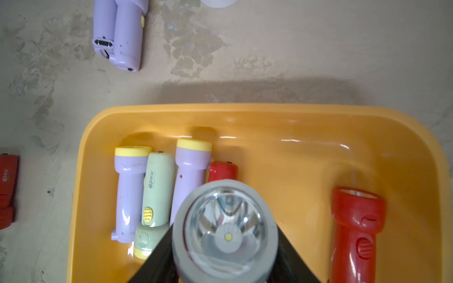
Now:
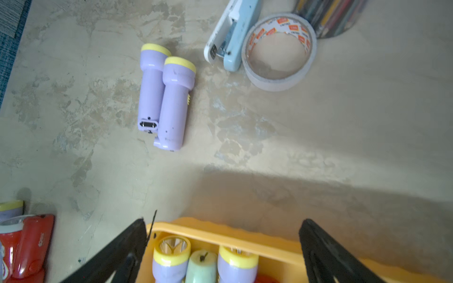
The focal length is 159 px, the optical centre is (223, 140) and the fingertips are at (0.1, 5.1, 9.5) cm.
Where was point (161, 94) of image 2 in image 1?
[114, 14]
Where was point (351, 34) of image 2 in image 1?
out of view
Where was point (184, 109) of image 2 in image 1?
[138, 28]
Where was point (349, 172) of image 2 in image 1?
[282, 68]
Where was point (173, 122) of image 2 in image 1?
[127, 37]
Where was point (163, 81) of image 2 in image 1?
[116, 1]
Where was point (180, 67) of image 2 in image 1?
out of view
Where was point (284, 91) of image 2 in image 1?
[230, 6]
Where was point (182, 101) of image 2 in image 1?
[135, 18]
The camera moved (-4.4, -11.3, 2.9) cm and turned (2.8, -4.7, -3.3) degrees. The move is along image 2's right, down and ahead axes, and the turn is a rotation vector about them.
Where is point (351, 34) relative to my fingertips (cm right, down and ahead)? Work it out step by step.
In image 1: out of view, so can't triangulate
Depth ≈ 20.5 cm
Right of the camera ≈ 16.6 cm
Down from the camera ≈ -12.7 cm
From the fingertips = (right, down, depth) - fingertips = (16.6, -12.7, 20.5) - (0.1, 5.1, 9.5) = (16.5, -17.8, 11.0) cm
Between the fingers? no
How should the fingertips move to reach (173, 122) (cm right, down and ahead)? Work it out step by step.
In image 1: (127, 37)
Lens distortion: small, but non-square pixels can throw off triangulation
Depth ≈ 22.2 cm
Right of the camera ≈ -7.0 cm
Down from the camera ≈ -2.3 cm
From the fingertips = (right, down, depth) - fingertips = (-7.0, -2.3, 22.2) - (0.1, 5.1, 9.5) = (-7.1, -7.4, 12.7) cm
Between the fingers? no
